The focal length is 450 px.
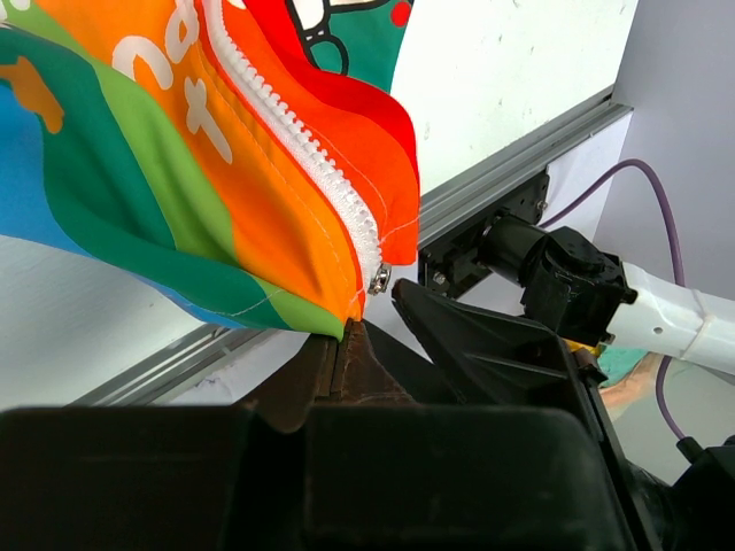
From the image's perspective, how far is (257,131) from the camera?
5.15 inches

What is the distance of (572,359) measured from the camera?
195 mm

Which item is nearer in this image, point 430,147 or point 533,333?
point 533,333

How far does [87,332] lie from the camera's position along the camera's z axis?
0.849 ft

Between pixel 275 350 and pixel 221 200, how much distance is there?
24.6 cm

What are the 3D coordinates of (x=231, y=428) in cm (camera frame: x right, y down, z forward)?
(-1.1, 1.2, 3.8)

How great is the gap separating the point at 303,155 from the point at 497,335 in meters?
0.118

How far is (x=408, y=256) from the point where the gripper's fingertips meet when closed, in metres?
0.040

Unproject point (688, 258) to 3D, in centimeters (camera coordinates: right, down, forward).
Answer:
(46.2, -3.0, 62.6)

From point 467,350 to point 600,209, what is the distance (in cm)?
62.1

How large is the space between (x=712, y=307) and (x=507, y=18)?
0.956 ft

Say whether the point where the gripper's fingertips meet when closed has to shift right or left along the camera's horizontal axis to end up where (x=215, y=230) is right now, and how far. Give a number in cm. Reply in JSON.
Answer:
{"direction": "left", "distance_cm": 3.7}

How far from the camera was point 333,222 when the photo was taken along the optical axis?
0.131 m

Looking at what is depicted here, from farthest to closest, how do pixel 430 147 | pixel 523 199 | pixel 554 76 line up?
pixel 523 199, pixel 554 76, pixel 430 147

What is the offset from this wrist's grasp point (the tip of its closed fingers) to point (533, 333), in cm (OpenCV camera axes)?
(8.2, 0.7, 4.8)

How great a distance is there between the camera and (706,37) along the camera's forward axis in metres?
0.489

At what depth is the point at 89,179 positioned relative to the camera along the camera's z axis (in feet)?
0.457

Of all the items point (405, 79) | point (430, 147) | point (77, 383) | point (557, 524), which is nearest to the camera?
point (557, 524)

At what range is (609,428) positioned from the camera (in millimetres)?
183

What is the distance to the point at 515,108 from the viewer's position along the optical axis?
1.374 feet

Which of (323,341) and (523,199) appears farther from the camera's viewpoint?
(523,199)

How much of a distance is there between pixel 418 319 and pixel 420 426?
5.39 inches

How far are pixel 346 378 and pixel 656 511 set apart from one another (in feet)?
0.625

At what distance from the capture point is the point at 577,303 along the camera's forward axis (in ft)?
1.264

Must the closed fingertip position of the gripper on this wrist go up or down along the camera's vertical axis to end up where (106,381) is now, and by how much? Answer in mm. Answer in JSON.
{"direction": "down", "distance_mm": 48}

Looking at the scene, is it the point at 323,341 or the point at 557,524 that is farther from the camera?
the point at 323,341

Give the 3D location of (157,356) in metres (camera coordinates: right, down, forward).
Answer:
(-0.134, 0.051, 0.300)
